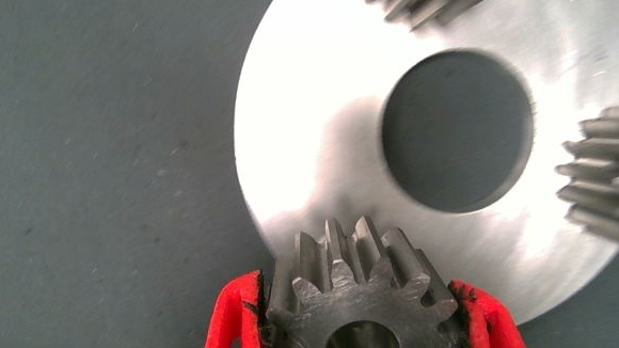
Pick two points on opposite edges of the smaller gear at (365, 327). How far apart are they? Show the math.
Physical size ≈ 3.4 cm
Edges: (278, 334), (448, 322)
Apparent size = √((448 − 278)² + (334 − 322)²) = 170 px
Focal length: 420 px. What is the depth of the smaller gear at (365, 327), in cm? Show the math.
Distance = focal length × physical size / apparent size = 420 × 3.4 / 170 = 8.4 cm
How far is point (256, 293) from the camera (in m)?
0.083
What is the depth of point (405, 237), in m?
0.097
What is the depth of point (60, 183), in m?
0.133
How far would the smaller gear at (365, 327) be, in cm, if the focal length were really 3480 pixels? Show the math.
Distance = focal length × physical size / apparent size = 3480 × 3.4 / 170 = 69.6 cm
